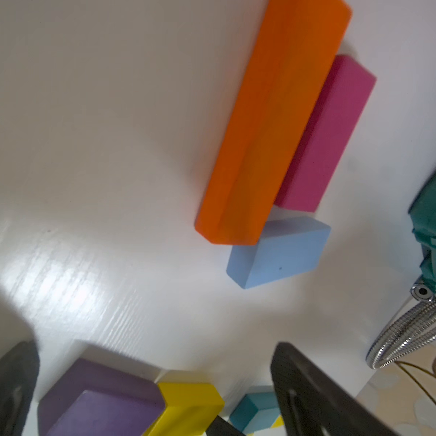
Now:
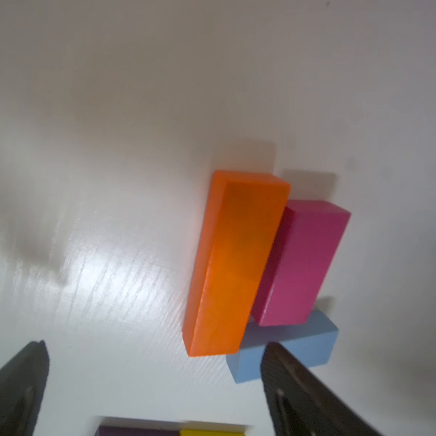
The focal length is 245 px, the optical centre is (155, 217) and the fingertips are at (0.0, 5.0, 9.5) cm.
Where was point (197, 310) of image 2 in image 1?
[228, 184]
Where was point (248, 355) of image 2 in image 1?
[265, 247]
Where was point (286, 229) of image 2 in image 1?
[328, 84]
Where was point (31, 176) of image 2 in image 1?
out of view
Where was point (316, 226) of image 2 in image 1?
[351, 87]
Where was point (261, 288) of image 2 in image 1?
[294, 160]
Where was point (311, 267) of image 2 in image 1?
[335, 141]
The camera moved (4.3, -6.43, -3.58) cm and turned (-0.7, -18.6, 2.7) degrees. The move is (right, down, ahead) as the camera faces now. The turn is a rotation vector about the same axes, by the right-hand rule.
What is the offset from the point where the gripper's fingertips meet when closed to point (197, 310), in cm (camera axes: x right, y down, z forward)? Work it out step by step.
In image 1: (228, 184)
Lens distortion: small
Corrected for the turn = (228, 184) rotated by (0.7, 18.6, -2.7) degrees = (326, 169)
Shift in y = 169 - 310 = -141 px
Pixels from centre = 169 - 217 = -48 px
Depth = (focal length · move down - pixels from centre · move ahead) / shift = (245 · (-6.43) - (-48) · (-3.58)) / (-141) = (-1575.35 - 171.84) / (-141) = -1747.19 / (-141) = 12.4 cm
Right of the camera ≈ 2.1 cm
Down from the camera ≈ 4.5 cm
Offset = (right, down, depth) - fingertips = (2.1, 4.5, 12.4) - (0.0, 5.0, 9.5) = (2.1, -0.5, 2.9) cm
Between the fingers? no
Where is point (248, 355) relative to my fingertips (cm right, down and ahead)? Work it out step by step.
In image 1: (265, 247)
Lens distortion: small
Corrected for the turn = (265, 247) rotated by (0.7, 18.6, -2.7) degrees = (383, 242)
Shift in x = 383 - 248 = 135 px
Pixels from centre = 383 - 155 = 228 px
Depth = (focal length · move right - pixels from centre · move ahead) / shift = (245 · 4.3 - 228 · (-3.58)) / 135 = (1053.5 - (-816.24)) / 135 = 1869.74 / 135 = 13.8 cm
Right of the camera ≈ 5.3 cm
Down from the camera ≈ 7.3 cm
Offset = (right, down, depth) - fingertips = (5.3, 7.3, 13.8) - (0.0, 5.0, 9.5) = (5.3, 2.3, 4.3) cm
Between the fingers? no
